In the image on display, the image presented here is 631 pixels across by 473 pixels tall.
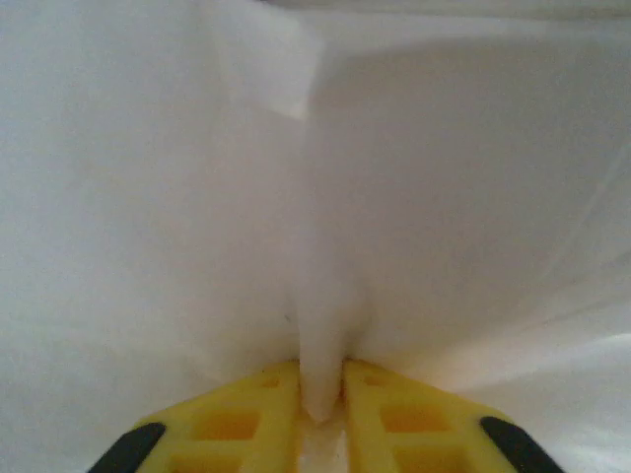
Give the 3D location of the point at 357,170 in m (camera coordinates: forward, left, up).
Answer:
(0.077, -0.008, 0.013)

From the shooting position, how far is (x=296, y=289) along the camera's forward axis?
8.1cm

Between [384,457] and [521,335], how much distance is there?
0.046 metres

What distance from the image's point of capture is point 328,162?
77 mm

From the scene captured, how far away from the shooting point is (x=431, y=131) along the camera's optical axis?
0.243 feet

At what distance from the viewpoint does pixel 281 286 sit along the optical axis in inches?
3.25

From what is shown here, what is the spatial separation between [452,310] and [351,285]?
22 mm

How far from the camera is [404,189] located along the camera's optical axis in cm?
7.7

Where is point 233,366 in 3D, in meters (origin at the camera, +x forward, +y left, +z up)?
(0.091, 0.019, -0.031)

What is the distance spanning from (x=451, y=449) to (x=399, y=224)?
41mm

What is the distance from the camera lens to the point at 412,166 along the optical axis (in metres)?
0.076

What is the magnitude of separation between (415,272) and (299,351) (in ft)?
0.103

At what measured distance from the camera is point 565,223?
0.076m

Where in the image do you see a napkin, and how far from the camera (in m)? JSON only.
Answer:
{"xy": [325, 315], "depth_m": 0.081}

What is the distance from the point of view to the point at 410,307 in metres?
0.083
